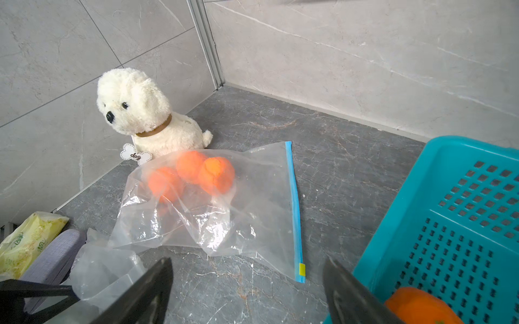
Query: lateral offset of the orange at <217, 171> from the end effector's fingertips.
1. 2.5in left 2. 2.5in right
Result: 1. 2.5in left
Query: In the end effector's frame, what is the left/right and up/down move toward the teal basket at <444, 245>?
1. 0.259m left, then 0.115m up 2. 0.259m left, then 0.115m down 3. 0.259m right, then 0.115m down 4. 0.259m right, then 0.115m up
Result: 3. 0.259m right, then 0.115m down
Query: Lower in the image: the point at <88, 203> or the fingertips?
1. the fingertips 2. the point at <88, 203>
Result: 1. the fingertips
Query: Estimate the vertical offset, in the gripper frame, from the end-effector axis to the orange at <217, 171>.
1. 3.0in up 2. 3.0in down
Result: 2. 3.0in down
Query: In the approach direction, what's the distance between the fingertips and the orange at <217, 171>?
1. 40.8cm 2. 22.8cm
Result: 2. 22.8cm
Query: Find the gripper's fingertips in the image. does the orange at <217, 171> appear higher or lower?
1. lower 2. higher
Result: 2. higher
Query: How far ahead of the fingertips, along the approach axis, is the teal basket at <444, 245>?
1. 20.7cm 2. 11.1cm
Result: 2. 11.1cm
